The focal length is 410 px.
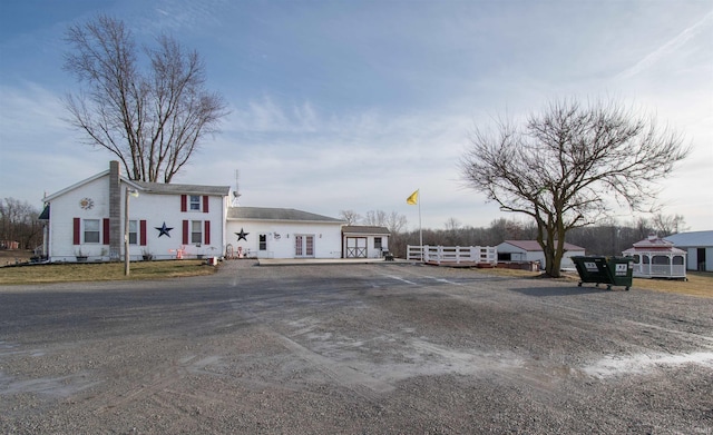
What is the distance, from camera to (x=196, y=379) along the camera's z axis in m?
4.62

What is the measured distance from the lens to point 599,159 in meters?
17.6

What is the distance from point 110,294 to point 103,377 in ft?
27.2

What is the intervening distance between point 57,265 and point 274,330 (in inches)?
822

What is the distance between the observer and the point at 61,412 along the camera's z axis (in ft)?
12.3

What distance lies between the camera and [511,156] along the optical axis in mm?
19859

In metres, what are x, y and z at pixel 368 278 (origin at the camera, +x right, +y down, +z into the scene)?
(0.46, 2.43, 16.47)

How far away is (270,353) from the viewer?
5750 mm

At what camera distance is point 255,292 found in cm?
1230

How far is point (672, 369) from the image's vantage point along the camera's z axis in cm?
502

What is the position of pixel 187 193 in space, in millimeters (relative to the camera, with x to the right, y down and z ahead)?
(-10703, -1554, 26312)

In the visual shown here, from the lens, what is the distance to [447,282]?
15.5 metres

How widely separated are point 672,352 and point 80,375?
7.70m

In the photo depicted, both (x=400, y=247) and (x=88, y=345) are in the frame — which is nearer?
(x=88, y=345)

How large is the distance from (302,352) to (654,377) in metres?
4.31

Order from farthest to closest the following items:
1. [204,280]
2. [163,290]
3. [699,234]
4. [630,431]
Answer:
[699,234], [204,280], [163,290], [630,431]

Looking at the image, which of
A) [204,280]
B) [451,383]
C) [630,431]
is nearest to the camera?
[630,431]

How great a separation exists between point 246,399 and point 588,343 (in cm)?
512

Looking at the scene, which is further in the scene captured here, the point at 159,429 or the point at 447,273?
the point at 447,273

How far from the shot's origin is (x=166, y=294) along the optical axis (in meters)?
11.8

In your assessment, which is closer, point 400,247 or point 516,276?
point 516,276

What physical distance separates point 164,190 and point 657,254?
1454 inches

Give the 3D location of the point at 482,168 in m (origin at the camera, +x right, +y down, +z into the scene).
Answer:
(6.20, -2.40, 20.34)
